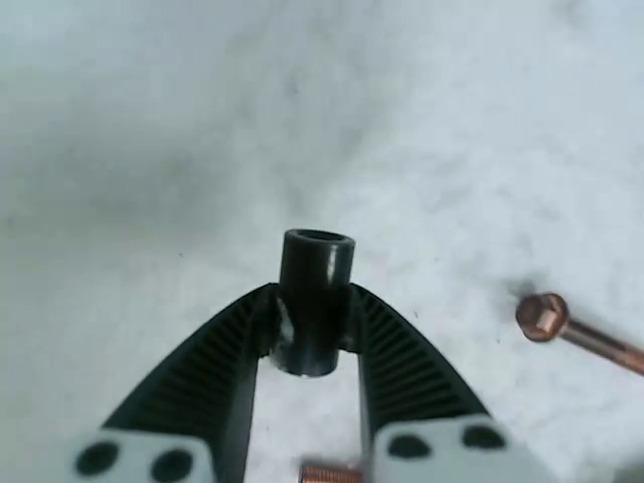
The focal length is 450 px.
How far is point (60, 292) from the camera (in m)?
0.15
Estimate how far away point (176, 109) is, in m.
0.15
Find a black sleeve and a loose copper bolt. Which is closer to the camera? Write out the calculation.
Black sleeve: pixel (318, 264), depth ≈ 11.8 cm
Loose copper bolt: pixel (559, 325), depth ≈ 15.8 cm
Depths: 11.8 < 15.8
Answer: black sleeve
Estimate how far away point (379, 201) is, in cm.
15.9
